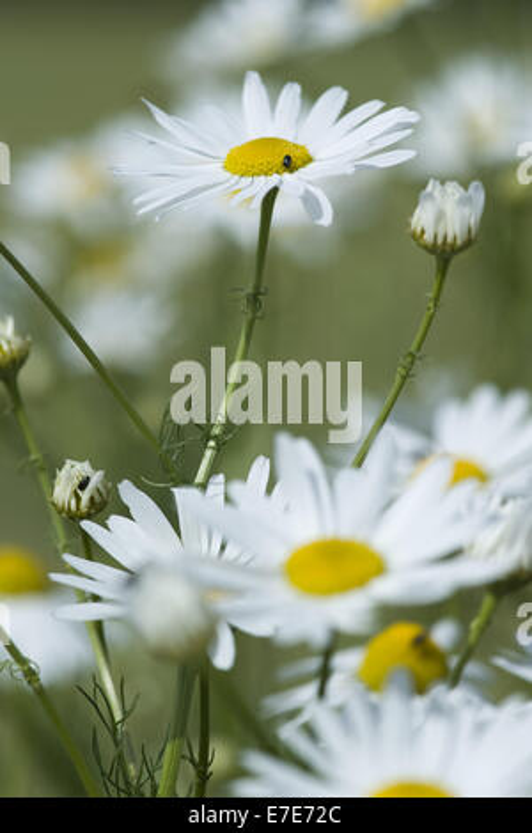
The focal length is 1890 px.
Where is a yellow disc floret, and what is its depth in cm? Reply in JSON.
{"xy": [332, 566], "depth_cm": 25.8}
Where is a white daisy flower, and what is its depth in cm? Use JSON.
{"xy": [344, 543], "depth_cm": 26.4}
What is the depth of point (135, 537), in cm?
28.5
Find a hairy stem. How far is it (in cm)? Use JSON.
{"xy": [406, 360], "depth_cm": 30.3}
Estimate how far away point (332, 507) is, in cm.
26.8
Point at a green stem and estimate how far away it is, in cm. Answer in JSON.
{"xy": [245, 341], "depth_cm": 30.4}
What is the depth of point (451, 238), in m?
0.32
